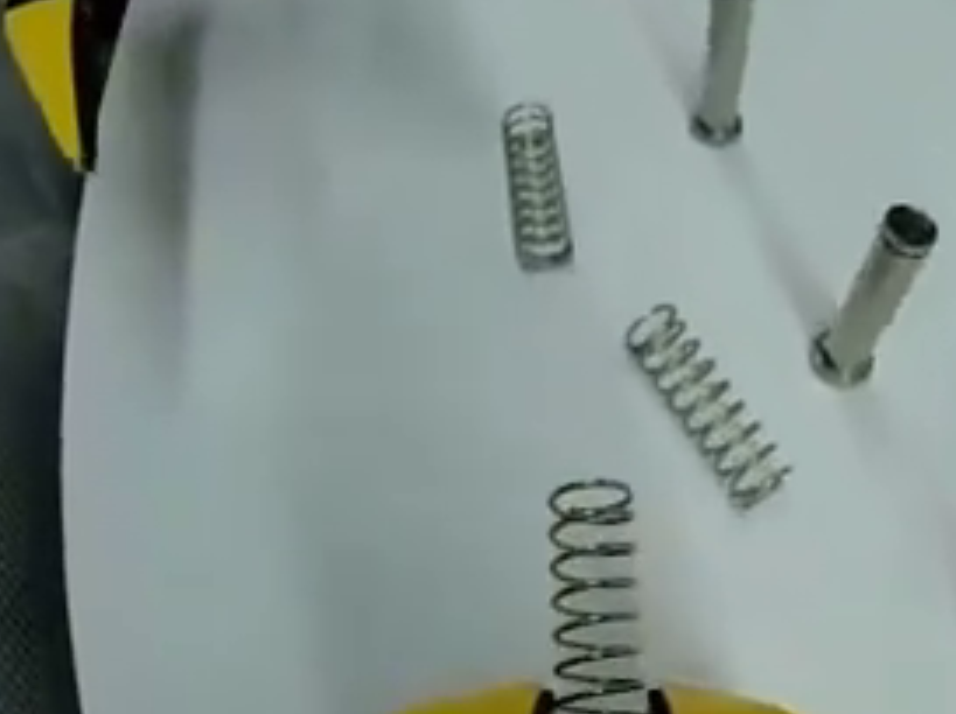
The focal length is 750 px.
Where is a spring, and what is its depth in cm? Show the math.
Position in the image: (712, 414)
Edges: (647, 316), (768, 496)
Apparent span = sqrt((768 - 647)^2 + (496 - 316)^2) = 217 px
Physical span: about 5.5 cm
Distance = focal length * physical span / apparent span = 750 * 5.5 / 217 = 19.0 cm
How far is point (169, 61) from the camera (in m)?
0.259
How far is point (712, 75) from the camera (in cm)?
19.8
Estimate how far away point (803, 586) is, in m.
0.159
